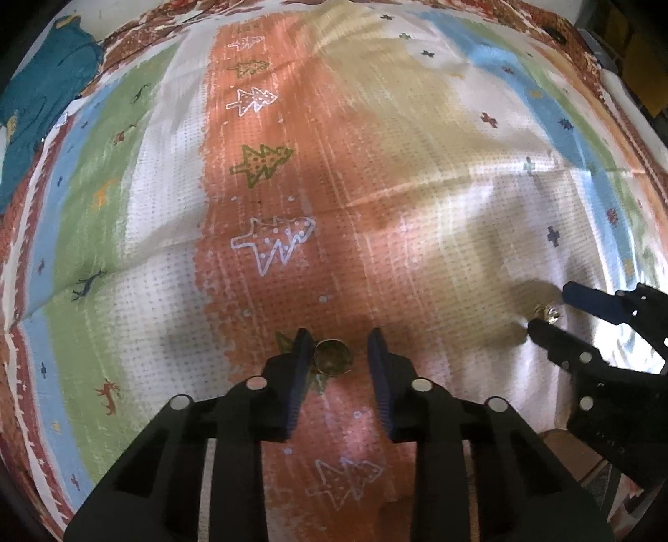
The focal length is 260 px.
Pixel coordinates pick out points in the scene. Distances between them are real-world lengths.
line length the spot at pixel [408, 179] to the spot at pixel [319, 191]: 0.053 m
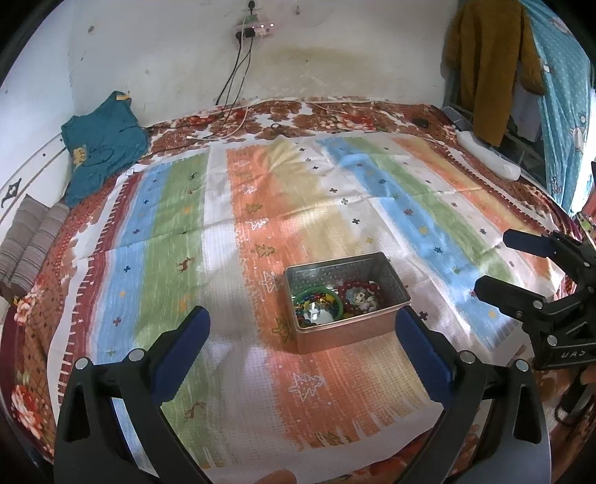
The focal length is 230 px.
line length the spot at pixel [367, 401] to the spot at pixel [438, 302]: 0.188 m
